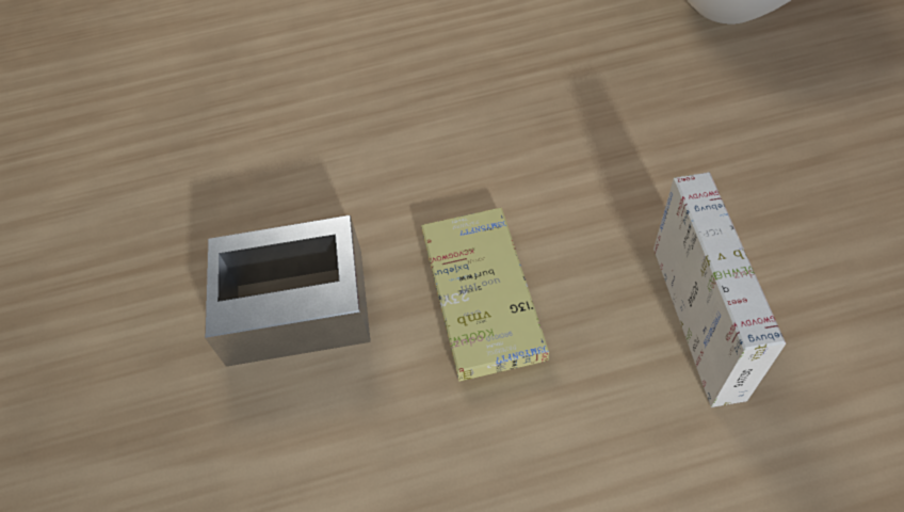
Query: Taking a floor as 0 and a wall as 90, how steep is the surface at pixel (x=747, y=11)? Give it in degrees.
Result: 58
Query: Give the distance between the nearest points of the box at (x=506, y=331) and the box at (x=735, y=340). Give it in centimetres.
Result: 6.0
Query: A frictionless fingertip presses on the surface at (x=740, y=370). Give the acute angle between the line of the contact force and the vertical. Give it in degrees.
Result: 90
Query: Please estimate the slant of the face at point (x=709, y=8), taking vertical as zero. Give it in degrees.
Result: 34
